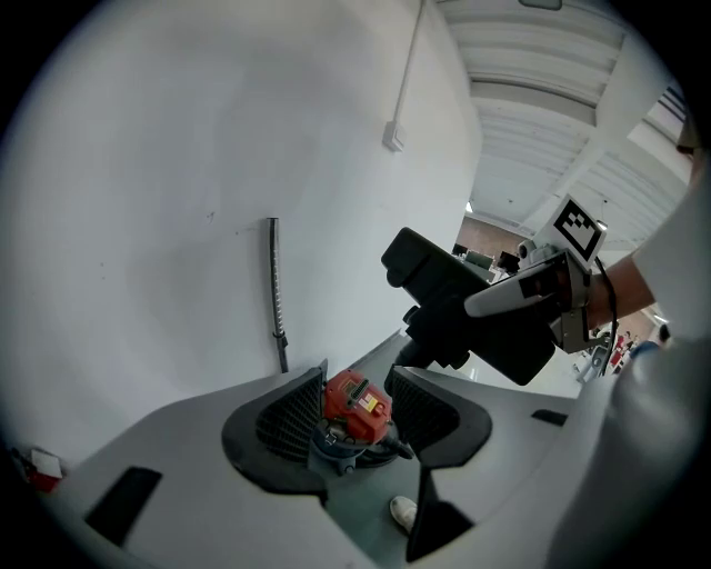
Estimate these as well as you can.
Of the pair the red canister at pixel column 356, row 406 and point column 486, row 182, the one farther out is point column 486, row 182.
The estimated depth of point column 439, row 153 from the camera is 83 centimeters.
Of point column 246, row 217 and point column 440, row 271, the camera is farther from point column 246, row 217.
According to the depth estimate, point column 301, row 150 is 34 centimeters from the camera.
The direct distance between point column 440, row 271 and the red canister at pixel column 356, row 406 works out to 61 centimeters.
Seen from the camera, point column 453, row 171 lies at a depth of 111 centimeters.
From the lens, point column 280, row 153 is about 31 centimeters away.
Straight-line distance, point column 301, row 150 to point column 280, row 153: 6 centimeters.
